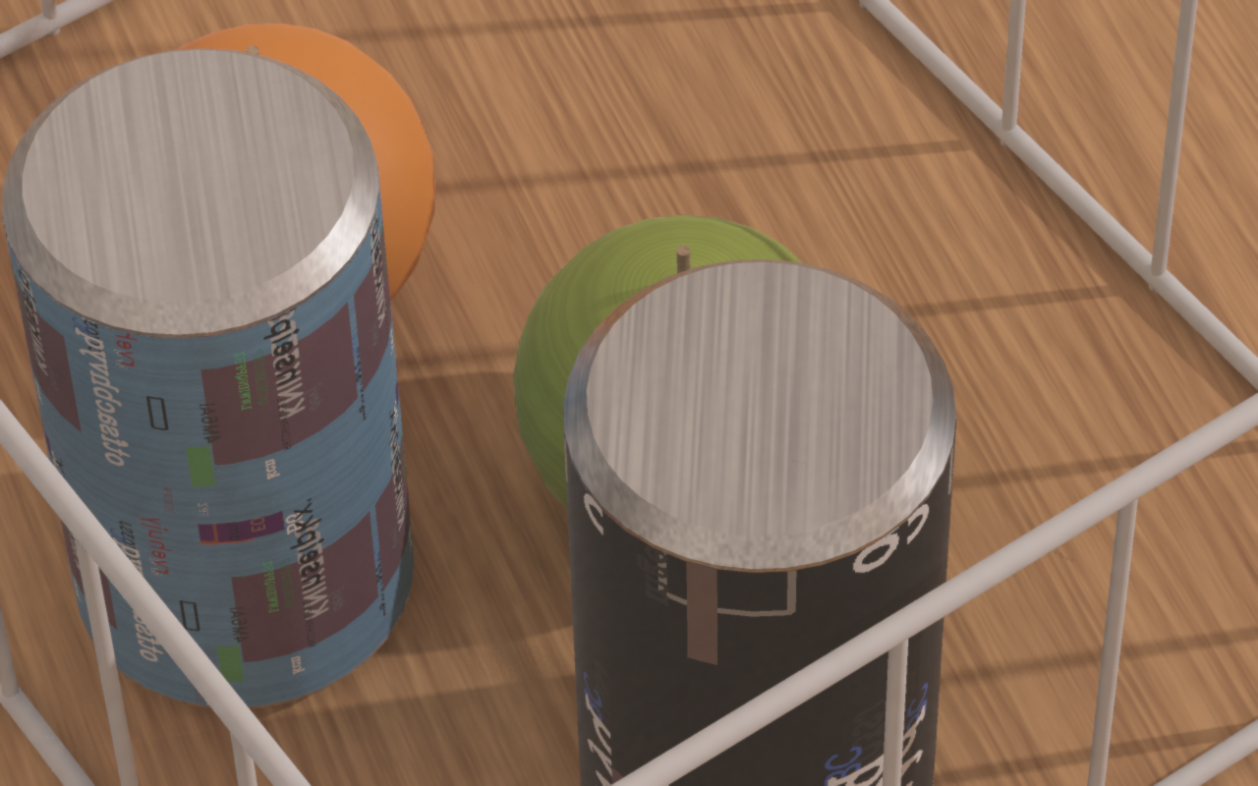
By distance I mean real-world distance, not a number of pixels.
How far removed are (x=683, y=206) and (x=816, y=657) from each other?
200 mm

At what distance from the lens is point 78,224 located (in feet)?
2.606

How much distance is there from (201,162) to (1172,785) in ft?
0.712

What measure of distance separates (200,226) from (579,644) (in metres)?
0.099

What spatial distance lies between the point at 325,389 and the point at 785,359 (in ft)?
0.290

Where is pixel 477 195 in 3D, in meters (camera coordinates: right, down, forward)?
(-0.032, -0.041, 0.958)

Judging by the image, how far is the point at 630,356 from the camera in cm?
77.4

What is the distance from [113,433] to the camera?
81.2cm

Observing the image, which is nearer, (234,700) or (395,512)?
(234,700)

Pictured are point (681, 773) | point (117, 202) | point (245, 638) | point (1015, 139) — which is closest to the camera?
point (681, 773)

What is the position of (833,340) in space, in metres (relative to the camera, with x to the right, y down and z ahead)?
(0.035, -0.009, 0.776)

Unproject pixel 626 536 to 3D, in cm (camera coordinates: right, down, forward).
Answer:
(0.0, 2.4, 75.9)

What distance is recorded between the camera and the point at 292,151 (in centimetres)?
80.4

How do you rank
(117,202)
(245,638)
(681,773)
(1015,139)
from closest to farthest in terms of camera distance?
(681,773) → (117,202) → (245,638) → (1015,139)

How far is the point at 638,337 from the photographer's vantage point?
777mm

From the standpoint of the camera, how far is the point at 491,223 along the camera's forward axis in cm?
95.3

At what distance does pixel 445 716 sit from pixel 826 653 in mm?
125

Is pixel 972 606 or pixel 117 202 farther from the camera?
pixel 972 606

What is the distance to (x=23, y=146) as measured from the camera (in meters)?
0.808

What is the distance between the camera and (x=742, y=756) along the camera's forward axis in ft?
2.608

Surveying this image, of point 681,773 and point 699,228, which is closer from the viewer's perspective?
point 681,773

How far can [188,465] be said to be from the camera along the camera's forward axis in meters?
0.813

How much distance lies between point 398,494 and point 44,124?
104 mm
